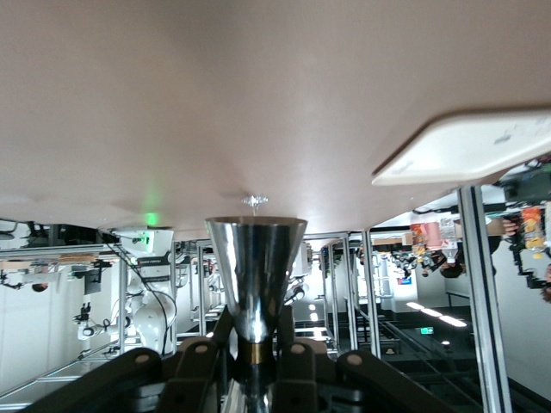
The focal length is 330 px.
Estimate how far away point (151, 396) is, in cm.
10.7
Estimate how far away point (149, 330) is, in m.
1.216
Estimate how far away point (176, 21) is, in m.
0.208
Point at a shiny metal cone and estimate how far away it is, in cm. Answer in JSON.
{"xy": [255, 247], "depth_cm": 11.6}
